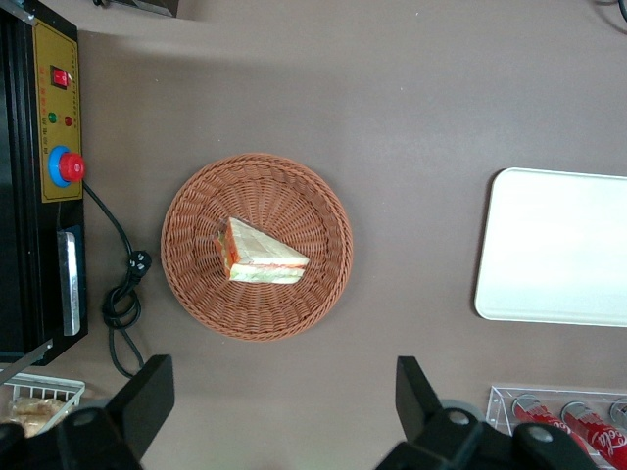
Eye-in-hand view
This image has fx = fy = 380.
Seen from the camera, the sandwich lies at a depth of 531 millimeters.
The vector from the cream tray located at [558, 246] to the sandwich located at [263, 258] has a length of 513 millimeters.
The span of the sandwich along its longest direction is 140 millimeters.
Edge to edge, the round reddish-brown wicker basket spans 291 millimeters.
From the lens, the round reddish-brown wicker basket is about 621 millimeters away.
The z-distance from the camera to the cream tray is 657 millimeters.
